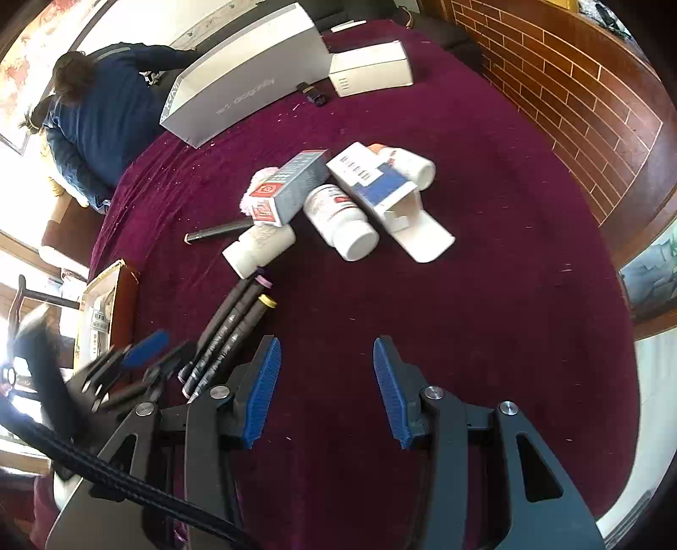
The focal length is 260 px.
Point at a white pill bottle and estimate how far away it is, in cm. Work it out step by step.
Location: (339, 220)
Opposite edges: (323, 238), (357, 206)
Size in the image = sqrt((357 - 323)^2 + (238 - 206)^2) = 47 px
True size ≈ 3.6 cm
Distance = focal length * true size / size in the image = 260 * 3.6 / 47 = 19.9 cm
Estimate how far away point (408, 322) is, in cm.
18.5
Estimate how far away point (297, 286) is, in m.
0.231
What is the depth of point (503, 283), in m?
0.164
